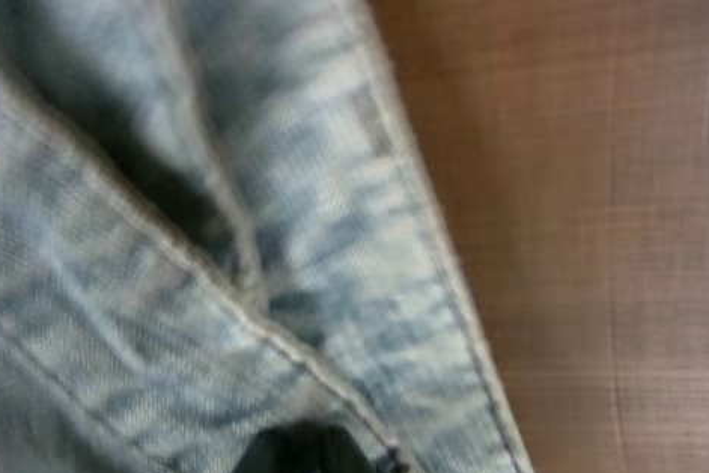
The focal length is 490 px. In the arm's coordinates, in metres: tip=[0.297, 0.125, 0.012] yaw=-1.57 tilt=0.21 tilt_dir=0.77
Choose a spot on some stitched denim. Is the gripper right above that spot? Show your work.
Stitched denim: pixel (146, 273)
Going straight down, the gripper lands at: (324, 394)
Offset right in the picture ≈ -0.043 m
Offset up in the picture ≈ 0.027 m
Picture right, in the arm's axes = (cos(yaw), sin(yaw)) = (cos(-1.57), sin(-1.57)) = (0.001, -1.000)
Picture up, in the arm's axes = (-sin(yaw), cos(yaw)) = (1.000, 0.001)
Move = offset right × picture right + offset up × picture up = -0.043 × (0.001, -1.000) + 0.027 × (1.000, 0.001) = (0.027, 0.043) m
Target = tip + move = (0.297, 0.125) + (0.027, 0.043) = (0.324, 0.168) m
Length of the move = √(0.027² + 0.043²) = 0.051 m
Lined up (within 0.02 m)? 0.051 ≥ 0.02, so no
